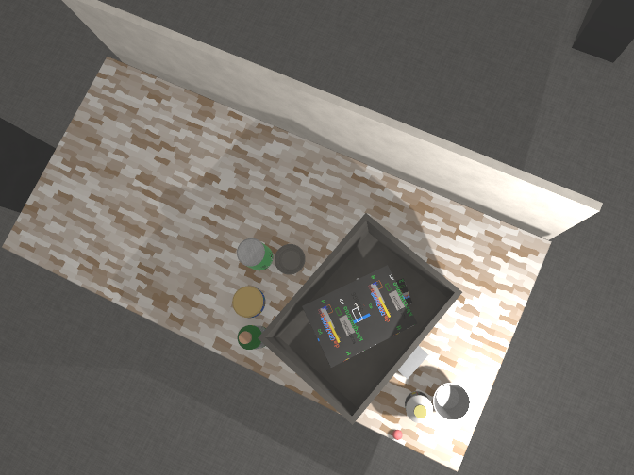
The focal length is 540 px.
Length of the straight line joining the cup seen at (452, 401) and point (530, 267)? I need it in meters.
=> About 0.41 meters.
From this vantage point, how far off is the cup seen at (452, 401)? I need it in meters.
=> Its depth is about 1.37 meters.
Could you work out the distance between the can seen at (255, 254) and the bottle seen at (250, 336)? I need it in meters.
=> Somewhere around 0.21 meters.
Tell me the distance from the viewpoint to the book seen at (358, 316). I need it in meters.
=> Estimated at 1.30 meters.
